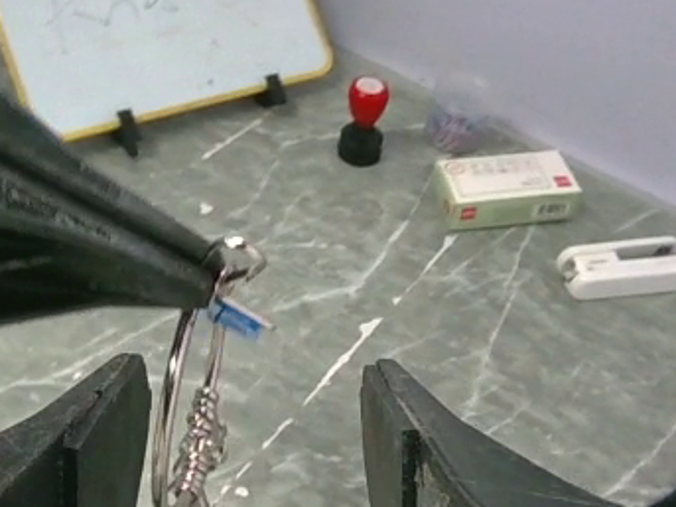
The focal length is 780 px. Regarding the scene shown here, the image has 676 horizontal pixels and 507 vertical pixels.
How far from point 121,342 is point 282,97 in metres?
0.301

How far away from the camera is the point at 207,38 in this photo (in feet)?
2.386

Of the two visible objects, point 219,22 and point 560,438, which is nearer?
point 560,438

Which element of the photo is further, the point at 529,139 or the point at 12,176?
the point at 529,139

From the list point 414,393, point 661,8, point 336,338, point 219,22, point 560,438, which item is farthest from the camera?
point 219,22

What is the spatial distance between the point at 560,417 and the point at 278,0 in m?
0.470

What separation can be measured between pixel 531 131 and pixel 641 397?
1.026ft

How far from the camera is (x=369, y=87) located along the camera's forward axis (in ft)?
2.194

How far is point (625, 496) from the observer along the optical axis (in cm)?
51.6

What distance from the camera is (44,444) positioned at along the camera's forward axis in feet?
0.312

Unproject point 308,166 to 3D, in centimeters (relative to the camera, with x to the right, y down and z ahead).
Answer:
(-2.8, -7.8, 70.5)

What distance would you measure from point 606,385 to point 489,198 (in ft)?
0.573

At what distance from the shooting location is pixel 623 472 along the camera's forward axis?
0.527m

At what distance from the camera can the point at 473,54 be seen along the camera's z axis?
0.777 m

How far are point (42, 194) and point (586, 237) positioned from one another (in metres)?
0.580

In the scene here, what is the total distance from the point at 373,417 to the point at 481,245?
55.0cm

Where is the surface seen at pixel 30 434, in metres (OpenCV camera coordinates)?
(-0.041, 0.024, 0.100)

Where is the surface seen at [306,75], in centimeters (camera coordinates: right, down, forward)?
(-3.2, -17.2, 76.0)

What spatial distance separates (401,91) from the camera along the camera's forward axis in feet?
2.629

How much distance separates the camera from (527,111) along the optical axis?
30.69 inches

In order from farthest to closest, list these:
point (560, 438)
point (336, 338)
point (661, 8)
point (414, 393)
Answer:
1. point (661, 8)
2. point (336, 338)
3. point (560, 438)
4. point (414, 393)

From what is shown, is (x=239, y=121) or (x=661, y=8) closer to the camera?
(x=661, y=8)

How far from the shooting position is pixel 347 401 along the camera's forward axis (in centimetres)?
54.0
